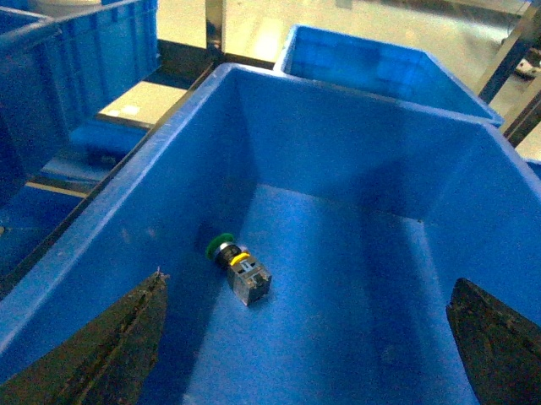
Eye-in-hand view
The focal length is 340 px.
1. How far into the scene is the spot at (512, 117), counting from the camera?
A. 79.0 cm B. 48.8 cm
A
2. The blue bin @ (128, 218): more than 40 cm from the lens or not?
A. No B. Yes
A
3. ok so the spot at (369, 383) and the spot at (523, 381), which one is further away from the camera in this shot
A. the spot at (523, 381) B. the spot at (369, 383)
B
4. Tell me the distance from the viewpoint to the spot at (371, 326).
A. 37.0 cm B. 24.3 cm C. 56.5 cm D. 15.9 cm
A
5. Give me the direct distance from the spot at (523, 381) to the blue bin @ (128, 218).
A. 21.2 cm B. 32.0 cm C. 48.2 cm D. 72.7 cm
A
